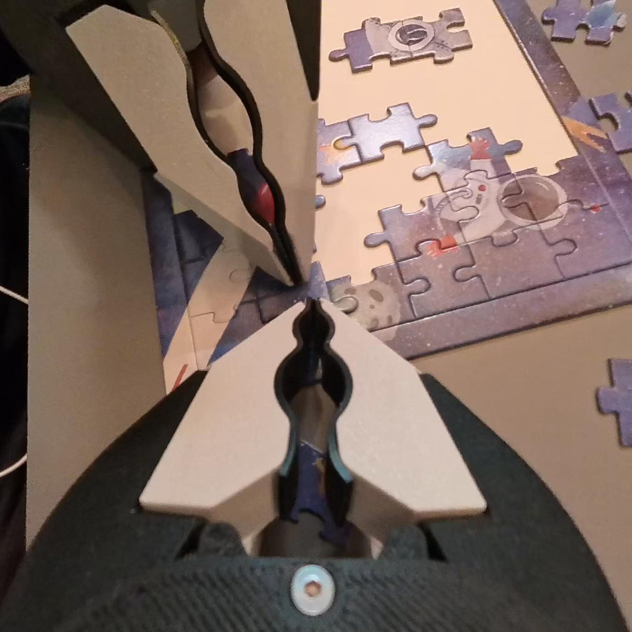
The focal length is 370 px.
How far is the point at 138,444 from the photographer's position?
0.242 ft

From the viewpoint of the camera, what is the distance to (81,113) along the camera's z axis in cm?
11.4

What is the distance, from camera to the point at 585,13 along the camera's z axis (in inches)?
7.70

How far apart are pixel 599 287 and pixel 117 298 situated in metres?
0.21

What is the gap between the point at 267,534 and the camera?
0.13 metres

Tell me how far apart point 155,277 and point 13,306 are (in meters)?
0.11

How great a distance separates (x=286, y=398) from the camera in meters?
0.10

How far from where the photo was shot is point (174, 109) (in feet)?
0.39

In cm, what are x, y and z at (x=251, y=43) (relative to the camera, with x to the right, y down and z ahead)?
(-2.0, -8.1, 11.6)

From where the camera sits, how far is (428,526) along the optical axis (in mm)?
60

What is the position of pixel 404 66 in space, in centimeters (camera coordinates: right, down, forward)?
(4.6, -12.7, 19.8)

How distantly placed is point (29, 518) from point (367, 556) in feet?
0.44

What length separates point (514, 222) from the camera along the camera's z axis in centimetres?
16.3

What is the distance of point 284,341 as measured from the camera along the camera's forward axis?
10.5cm

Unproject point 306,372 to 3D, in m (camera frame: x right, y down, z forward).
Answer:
(-0.004, 0.024, 0.150)
